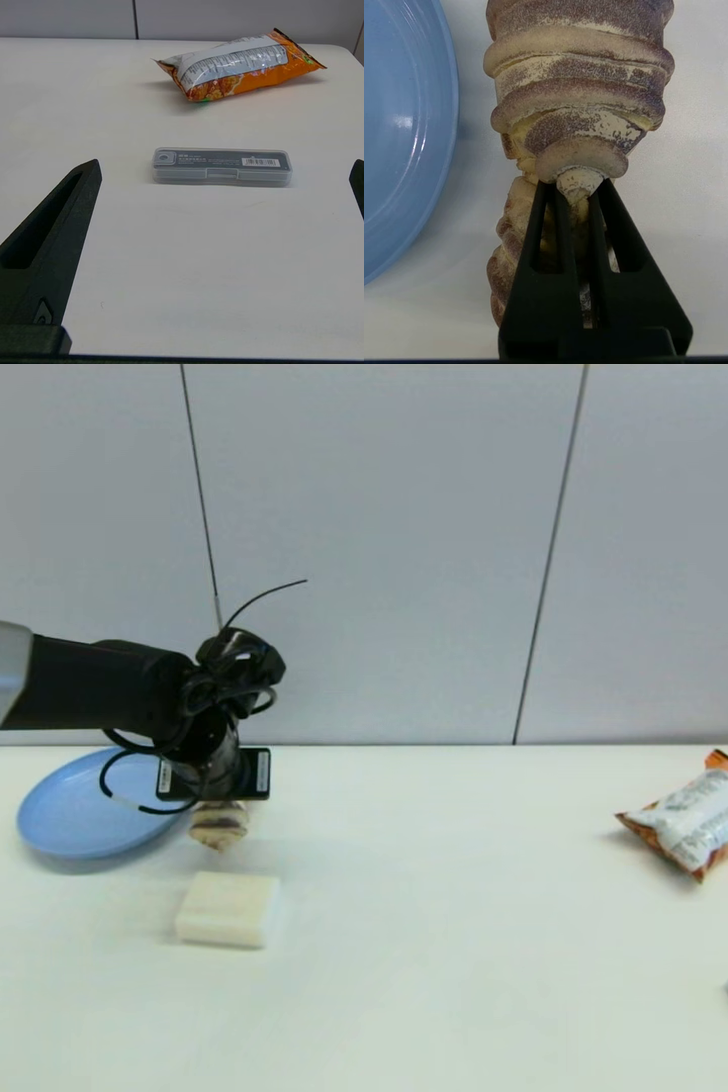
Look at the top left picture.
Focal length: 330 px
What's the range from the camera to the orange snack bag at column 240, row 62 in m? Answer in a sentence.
Its depth is about 0.443 metres.
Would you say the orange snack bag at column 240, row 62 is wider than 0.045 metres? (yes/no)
yes
